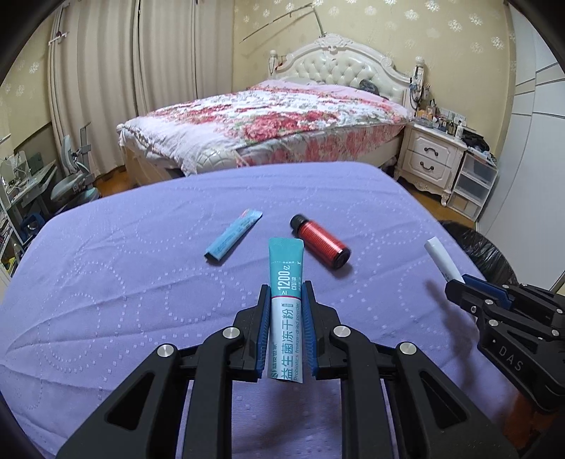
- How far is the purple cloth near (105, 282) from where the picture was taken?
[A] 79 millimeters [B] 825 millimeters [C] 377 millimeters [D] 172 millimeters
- D
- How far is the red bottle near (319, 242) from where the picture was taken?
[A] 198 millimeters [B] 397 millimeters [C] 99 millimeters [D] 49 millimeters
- A
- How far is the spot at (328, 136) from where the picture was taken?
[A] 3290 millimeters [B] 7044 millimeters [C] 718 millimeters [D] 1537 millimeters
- C
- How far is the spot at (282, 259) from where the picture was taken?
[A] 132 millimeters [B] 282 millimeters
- A
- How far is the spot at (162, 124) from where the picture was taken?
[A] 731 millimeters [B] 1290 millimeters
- A
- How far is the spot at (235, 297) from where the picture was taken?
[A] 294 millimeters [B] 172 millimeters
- B
